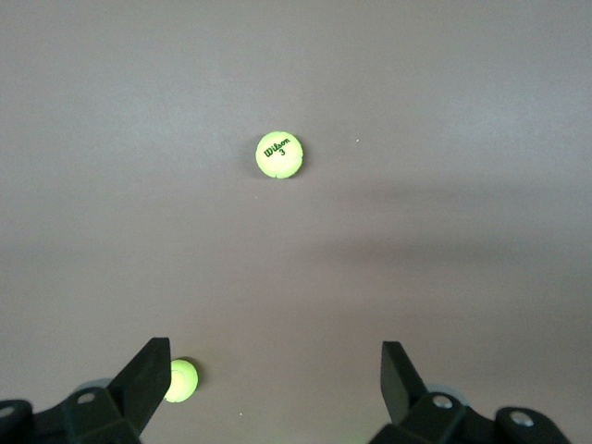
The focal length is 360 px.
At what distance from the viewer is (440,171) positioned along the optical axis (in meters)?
0.566

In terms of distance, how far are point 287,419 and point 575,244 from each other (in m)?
0.584

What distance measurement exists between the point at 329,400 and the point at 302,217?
0.340 metres

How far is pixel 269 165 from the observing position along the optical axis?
513mm

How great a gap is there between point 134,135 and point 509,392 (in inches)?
30.76

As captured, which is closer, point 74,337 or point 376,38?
point 376,38

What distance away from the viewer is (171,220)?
23.13 inches

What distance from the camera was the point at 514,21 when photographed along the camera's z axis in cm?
52.3

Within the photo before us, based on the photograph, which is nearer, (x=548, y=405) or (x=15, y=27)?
(x=15, y=27)

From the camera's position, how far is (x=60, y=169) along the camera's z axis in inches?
22.62

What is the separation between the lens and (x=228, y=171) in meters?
0.571

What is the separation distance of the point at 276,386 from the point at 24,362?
0.457 m

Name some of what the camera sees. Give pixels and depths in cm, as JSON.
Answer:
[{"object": "tennis ball", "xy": [280, 154], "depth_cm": 50.3}]

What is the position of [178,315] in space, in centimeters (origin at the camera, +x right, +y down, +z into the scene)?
(-20.8, 15.6, 62.0)

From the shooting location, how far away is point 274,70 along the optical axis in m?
0.540

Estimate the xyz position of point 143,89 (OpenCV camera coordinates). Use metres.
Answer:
(-0.239, -0.210, 0.548)

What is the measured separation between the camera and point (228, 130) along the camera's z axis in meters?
0.558

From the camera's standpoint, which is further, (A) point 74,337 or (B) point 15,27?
(A) point 74,337
